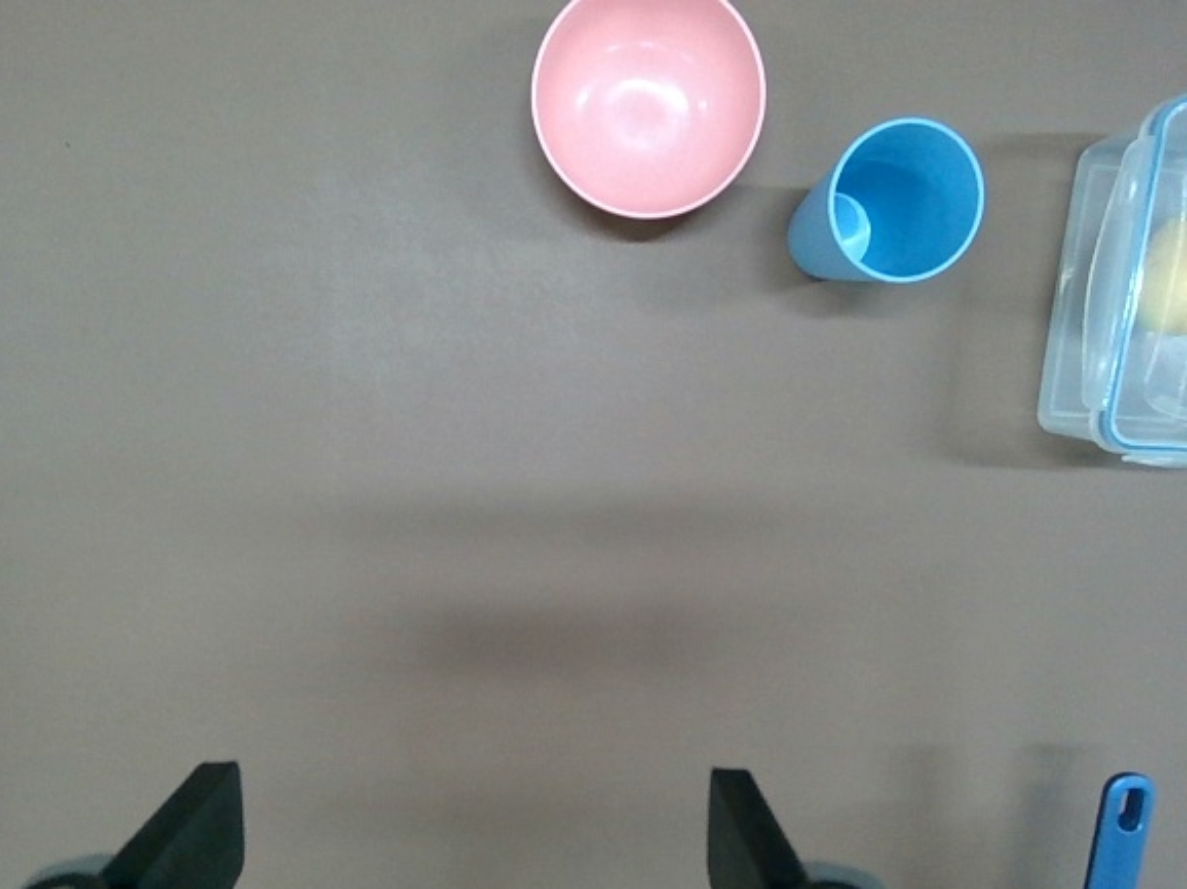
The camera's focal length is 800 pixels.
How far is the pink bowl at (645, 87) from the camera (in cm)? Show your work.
True span ≈ 13.3 cm
Edge pixels: (532, 109), (764, 109)
Apparent span = 764 − 532 = 232 px
Depth = focal length × true span / apparent span = 800 × 13.3 / 232 = 45.9 cm
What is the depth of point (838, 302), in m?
0.52
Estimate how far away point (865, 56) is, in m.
0.50
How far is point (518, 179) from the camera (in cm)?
50.7
